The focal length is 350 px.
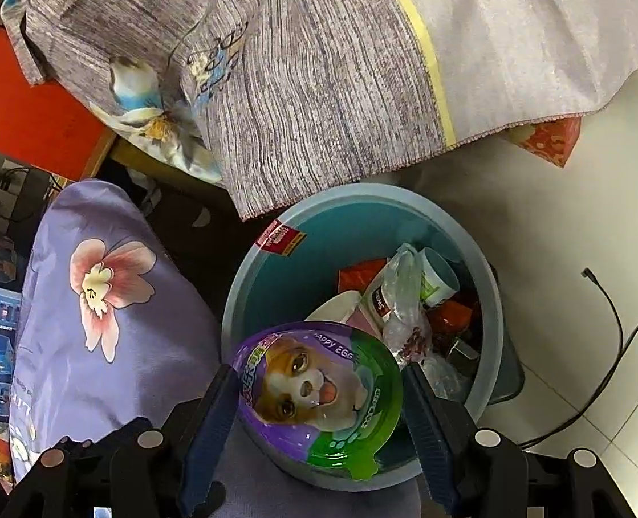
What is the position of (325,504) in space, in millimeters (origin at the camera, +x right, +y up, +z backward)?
(4, -174, -206)

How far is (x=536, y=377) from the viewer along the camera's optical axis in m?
0.502

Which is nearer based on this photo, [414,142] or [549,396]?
[414,142]

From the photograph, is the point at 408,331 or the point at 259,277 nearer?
the point at 408,331

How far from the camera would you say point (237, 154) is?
330 mm

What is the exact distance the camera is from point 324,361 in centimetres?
10.9

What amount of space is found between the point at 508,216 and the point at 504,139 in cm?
18.1

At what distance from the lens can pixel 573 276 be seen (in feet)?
1.670

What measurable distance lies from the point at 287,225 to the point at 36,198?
91.6cm

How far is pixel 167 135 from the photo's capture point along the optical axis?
1.512 feet

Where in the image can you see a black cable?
[622, 352]

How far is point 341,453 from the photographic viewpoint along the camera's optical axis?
105 millimetres

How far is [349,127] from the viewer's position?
0.274m

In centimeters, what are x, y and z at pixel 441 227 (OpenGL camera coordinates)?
(8.3, 2.2, -22.8)

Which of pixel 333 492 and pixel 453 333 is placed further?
pixel 453 333

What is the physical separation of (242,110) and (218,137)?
0.142 feet

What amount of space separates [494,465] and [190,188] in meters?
0.683

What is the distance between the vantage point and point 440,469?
69mm
